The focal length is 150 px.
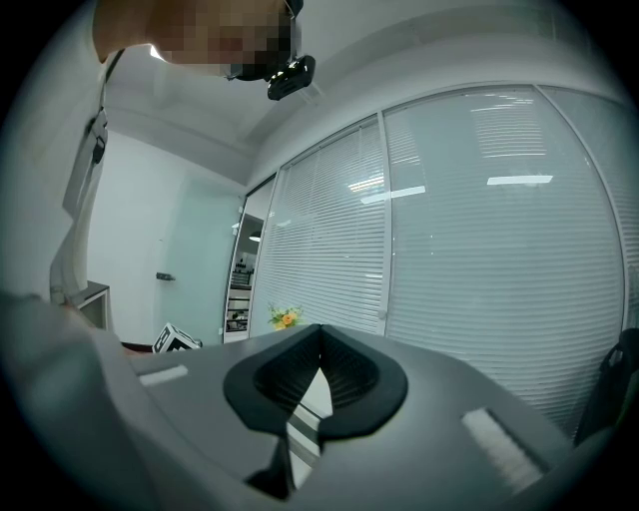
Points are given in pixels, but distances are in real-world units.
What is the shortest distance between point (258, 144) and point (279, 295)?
8.611ft

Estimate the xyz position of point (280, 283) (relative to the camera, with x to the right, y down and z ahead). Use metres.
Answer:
(-0.284, 0.217, 1.013)

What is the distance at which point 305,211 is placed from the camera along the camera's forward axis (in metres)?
1.02

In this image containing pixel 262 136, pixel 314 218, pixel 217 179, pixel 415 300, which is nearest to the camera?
pixel 415 300

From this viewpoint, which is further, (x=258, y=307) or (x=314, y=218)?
(x=258, y=307)

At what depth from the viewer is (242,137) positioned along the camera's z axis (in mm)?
1960

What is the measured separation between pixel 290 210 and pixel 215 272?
4.600 ft

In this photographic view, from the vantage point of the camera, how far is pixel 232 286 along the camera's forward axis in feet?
6.73

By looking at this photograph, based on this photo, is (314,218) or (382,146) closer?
(382,146)

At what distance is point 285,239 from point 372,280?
721 mm

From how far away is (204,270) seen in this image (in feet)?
5.30

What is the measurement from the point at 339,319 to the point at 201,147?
2.70m

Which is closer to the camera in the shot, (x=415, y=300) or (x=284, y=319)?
(x=415, y=300)

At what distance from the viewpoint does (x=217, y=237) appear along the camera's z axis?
1.75m

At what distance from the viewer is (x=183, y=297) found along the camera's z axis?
1.40 meters

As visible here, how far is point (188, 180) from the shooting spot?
4.739 feet

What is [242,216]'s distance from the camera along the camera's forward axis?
6.575 feet

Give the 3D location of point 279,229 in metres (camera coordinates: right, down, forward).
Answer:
(-0.337, -0.191, 1.181)

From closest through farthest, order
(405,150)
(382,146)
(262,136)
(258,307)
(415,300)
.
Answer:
(415,300) < (405,150) < (382,146) < (258,307) < (262,136)

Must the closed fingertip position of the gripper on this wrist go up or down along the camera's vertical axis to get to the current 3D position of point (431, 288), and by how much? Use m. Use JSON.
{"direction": "down", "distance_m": 0.073}

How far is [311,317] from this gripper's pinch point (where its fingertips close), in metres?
0.74

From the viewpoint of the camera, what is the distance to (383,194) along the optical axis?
0.66 meters

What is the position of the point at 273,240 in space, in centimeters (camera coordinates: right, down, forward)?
(-39.2, -10.4, 119.8)

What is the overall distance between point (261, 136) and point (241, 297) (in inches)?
105.70

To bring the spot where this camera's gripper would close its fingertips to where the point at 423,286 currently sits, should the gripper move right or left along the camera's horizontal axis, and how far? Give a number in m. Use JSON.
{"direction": "right", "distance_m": 0.371}

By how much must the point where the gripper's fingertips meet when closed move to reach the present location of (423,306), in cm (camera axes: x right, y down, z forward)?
(36.7, 13.7, 34.5)

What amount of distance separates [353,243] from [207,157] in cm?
238.5
